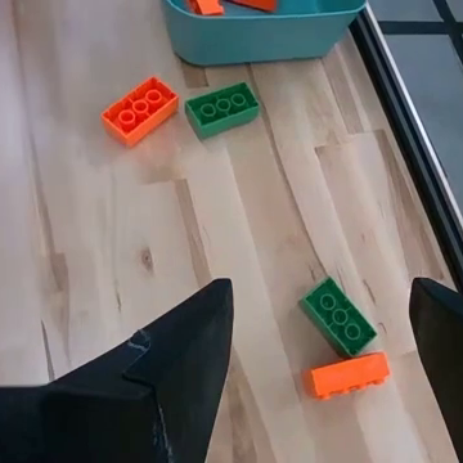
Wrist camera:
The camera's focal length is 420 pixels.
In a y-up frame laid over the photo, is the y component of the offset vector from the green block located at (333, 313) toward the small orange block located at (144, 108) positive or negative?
positive
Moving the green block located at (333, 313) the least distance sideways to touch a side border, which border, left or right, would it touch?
right
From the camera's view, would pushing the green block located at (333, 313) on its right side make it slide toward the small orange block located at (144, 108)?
yes
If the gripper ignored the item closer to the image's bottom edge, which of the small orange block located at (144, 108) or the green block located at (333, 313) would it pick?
the small orange block
